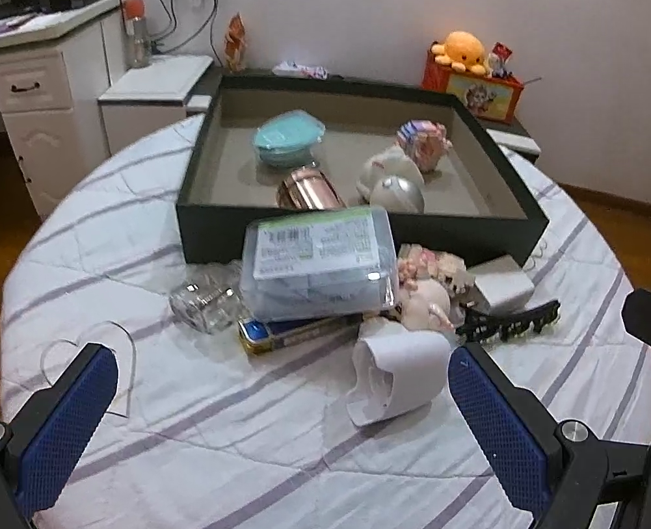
From where this photo was taken, how far away is the spot at pixel x=167, y=359? (Unit: centimetres) Return JSON.
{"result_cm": 22.2}
What depth does the camera see the spot at pixel x=412, y=505 at? (Unit: centimetres) Return JSON.
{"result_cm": 18.3}
How far is the spot at pixel x=125, y=258 from me, looking through this camera? (Unit: centimetres) Return JSON.
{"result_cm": 27.0}
Depth reading at the spot at pixel x=251, y=382? (Unit: centimetres) Return JSON.
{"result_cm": 22.3}
How far off is the spot at pixel x=6, y=396 from whoever took this picture? (Unit: centimetres) Return JSON.
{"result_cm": 18.4}
How far off is the spot at pixel x=420, y=272 from whoever took this picture? (Unit: centimetres) Return JSON.
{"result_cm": 24.7}
Tell me the distance from the viewpoint to the spot at pixel x=481, y=459. (Unit: centimetres) Return JSON.
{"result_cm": 20.4}
